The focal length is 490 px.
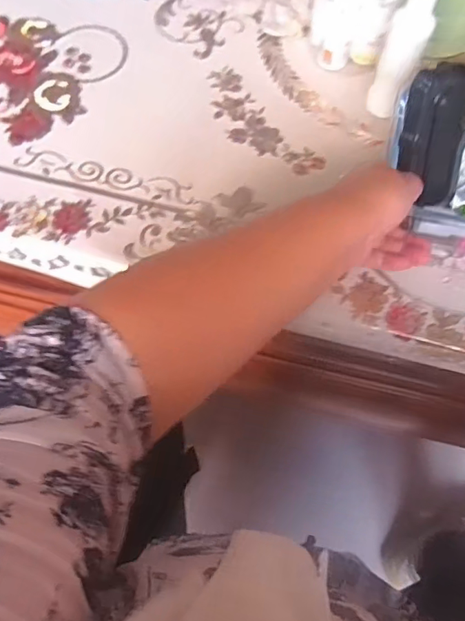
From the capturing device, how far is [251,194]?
0.50 metres

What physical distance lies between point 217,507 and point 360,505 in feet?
0.87

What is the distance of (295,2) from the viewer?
550 millimetres

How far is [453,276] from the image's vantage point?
1.509ft

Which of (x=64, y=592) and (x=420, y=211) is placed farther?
(x=420, y=211)

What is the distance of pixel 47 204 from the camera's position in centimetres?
48.6

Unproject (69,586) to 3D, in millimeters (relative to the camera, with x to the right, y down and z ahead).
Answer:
(-59, 100, 171)

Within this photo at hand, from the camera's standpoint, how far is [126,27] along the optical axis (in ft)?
1.92

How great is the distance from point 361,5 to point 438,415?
61.1cm

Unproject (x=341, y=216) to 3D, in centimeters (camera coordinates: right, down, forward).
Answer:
(7.5, -6.4, 34.6)

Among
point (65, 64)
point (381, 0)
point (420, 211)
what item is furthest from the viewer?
point (65, 64)

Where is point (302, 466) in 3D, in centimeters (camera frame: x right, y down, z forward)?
(13.1, 29.3, 90.3)

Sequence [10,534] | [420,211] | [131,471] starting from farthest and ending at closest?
1. [420,211]
2. [131,471]
3. [10,534]

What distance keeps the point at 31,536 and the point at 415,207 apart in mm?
382

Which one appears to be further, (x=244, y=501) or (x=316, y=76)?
(x=244, y=501)

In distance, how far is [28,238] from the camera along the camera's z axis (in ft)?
1.52

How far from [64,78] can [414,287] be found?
0.43 m

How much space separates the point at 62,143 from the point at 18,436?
1.295ft

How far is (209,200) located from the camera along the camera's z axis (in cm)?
49.2

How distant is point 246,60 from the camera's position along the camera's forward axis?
0.57 m

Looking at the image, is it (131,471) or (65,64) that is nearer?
(131,471)

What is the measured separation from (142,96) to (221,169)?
12.5 centimetres

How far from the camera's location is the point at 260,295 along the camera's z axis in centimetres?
33.7
